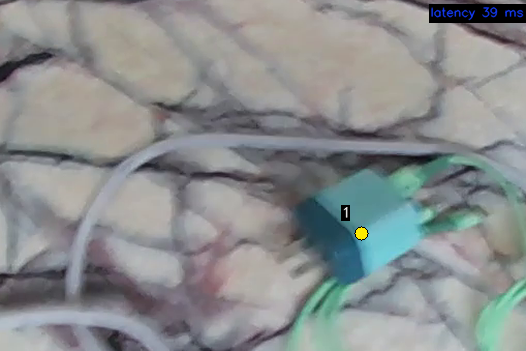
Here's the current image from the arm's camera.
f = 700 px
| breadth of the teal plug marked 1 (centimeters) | 5 |
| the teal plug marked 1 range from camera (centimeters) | 30 |
